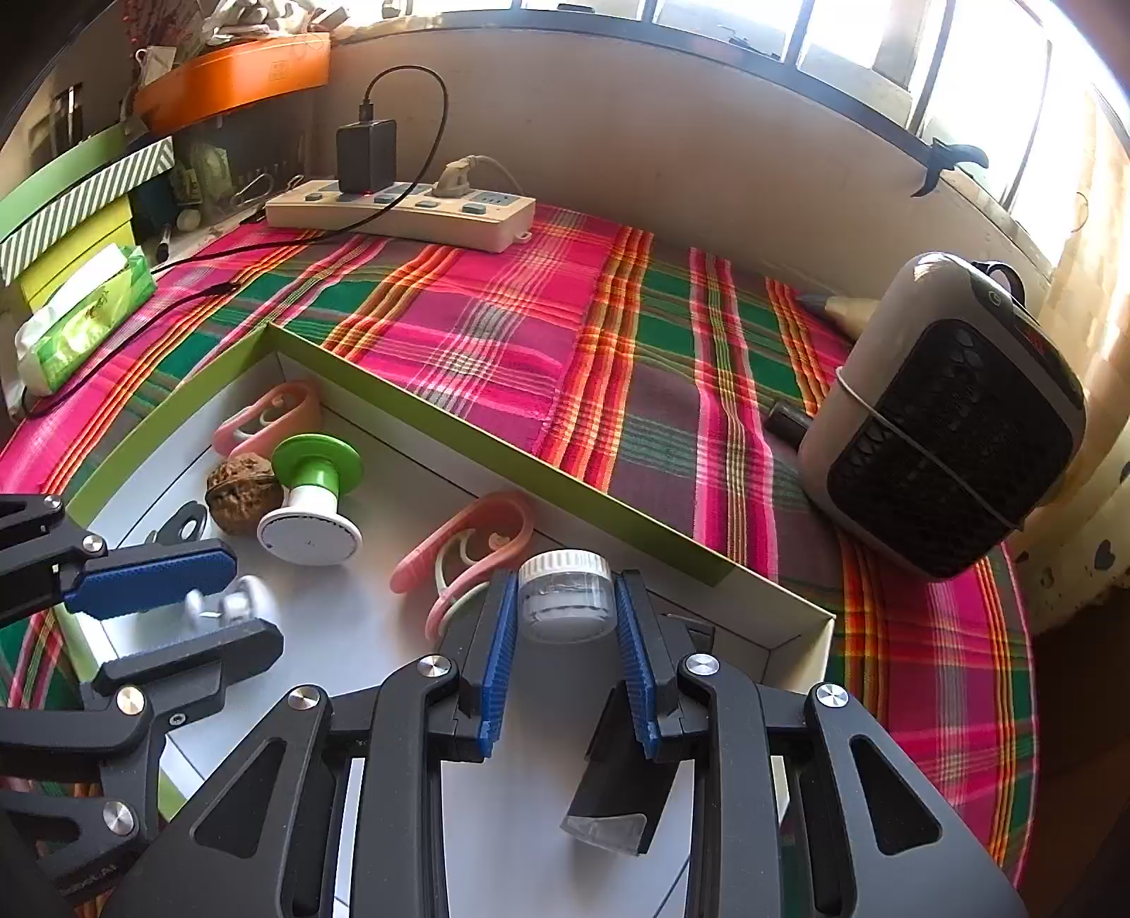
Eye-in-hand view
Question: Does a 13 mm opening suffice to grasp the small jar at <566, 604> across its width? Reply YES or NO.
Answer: NO

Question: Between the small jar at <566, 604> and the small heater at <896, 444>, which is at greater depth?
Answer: The small heater lies farther out.

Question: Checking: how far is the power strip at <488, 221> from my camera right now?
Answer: Around 26.5 cm.

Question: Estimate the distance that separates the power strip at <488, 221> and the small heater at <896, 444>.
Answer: Around 28.0 cm.

